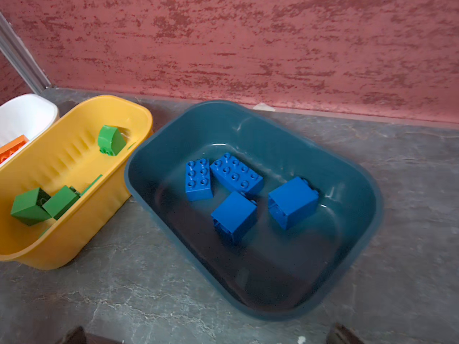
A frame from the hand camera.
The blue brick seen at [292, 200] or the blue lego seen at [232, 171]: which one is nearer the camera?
The blue brick, by the look of it.
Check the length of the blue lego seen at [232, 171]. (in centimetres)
Roughly 6.6 centimetres.
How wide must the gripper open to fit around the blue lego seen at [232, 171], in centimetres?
Probably around 3.6 centimetres.
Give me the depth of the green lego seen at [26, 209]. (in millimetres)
Its depth is about 331 millimetres.
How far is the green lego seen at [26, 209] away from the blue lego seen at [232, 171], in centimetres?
Straight line: 28.0 centimetres.
